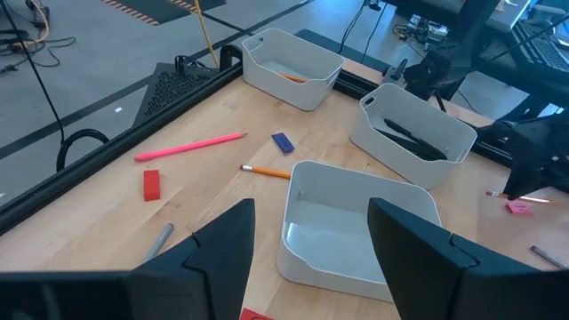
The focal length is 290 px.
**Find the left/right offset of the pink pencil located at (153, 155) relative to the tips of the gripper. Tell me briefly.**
Probably 21.6 cm left.

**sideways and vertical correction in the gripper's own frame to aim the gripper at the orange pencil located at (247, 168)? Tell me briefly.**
Shift 7.4 cm left and 11.1 cm down.

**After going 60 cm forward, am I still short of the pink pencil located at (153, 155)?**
No

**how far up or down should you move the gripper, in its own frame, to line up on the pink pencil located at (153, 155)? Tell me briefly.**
Shift 8.4 cm down.

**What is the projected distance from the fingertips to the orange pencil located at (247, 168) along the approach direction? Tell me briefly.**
33.4 cm.

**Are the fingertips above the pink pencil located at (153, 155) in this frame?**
No.

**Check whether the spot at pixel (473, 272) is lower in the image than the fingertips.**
Yes.

